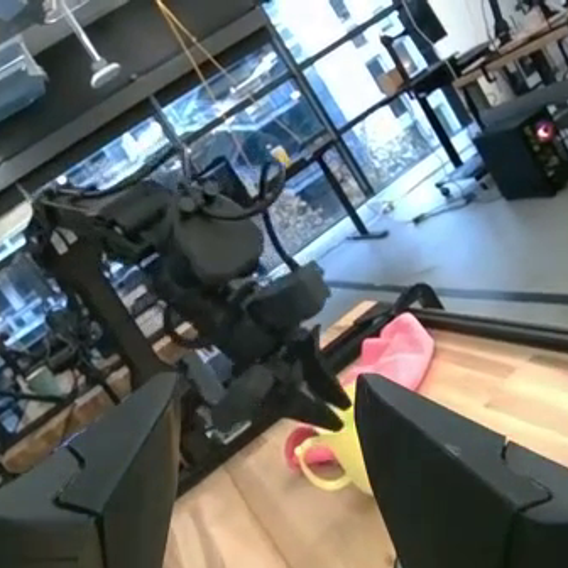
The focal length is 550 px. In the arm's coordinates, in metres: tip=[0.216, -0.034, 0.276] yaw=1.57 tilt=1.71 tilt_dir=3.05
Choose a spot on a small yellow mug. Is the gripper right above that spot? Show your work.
Small yellow mug: at (338, 440)
Going straight down, the gripper lands: below the image
Offset right in the image ≈ -0.026 m
Offset up in the image ≈ 0.387 m
Image right, in the arm's axes = (cos(yaw), sin(yaw)) = (cos(1.57), sin(1.57)) = (0.001, 1.000)
Image up, in the arm's axes = (-sin(yaw), cos(yaw)) = (-1.000, 0.001)
Move = offset right × image right + offset up × image up = -0.026 × (0.001, 1.000) + 0.387 × (-1.000, 0.001) = (-0.387, -0.026) m
Target = tip + move = (0.216, -0.034) + (-0.387, -0.026) = (-0.171, -0.060) m
Distance to move = √((-0.387)² + (-0.026)²) = 0.388 m
Lined up (within 0.02 m)? 0.388 ≥ 0.02, so no
